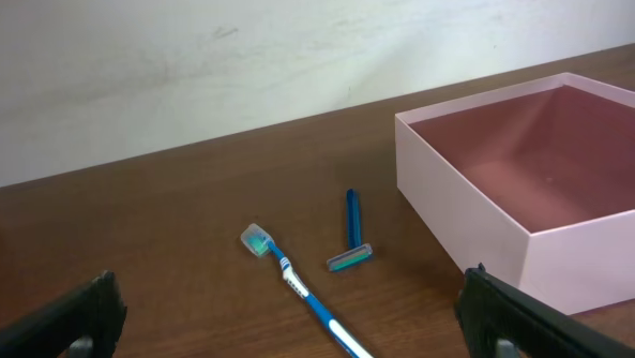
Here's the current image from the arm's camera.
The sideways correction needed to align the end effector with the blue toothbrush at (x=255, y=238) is 4 cm left.
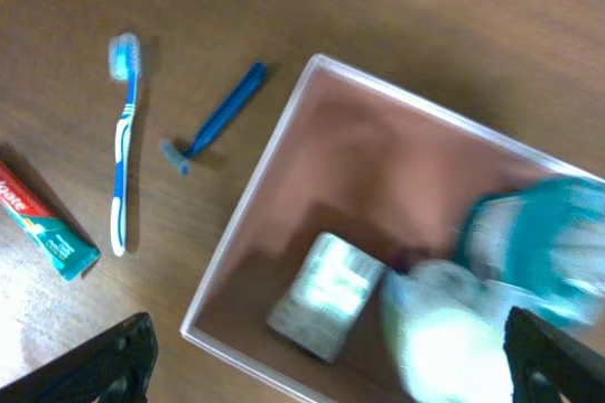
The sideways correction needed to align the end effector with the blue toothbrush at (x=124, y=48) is 17 cm left.
